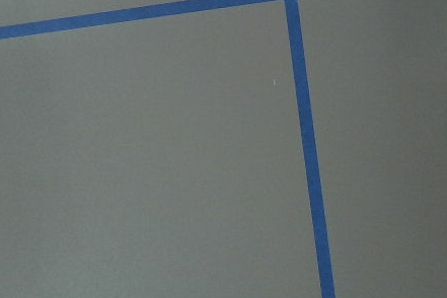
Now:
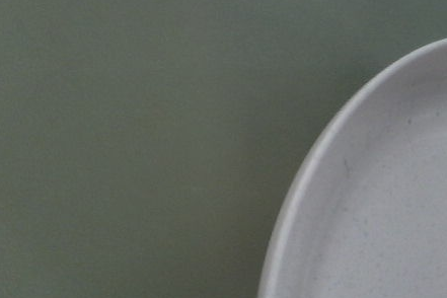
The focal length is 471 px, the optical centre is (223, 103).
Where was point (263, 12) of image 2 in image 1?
out of view
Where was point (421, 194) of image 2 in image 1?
out of view
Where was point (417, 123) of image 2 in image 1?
out of view
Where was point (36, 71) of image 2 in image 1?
[386, 86]
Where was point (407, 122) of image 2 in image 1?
out of view
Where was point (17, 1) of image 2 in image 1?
[369, 40]
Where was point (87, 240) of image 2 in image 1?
[431, 198]
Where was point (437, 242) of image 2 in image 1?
out of view
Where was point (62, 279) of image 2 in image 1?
[416, 223]
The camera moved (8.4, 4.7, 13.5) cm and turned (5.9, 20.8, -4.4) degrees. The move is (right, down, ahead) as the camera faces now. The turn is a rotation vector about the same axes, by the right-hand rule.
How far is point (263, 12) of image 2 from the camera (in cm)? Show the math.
In image 1: out of view, so can't triangulate
Depth by eye: about 27.9 cm
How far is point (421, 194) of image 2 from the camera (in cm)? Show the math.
In image 1: out of view, so can't triangulate
Depth by eye: about 22.0 cm
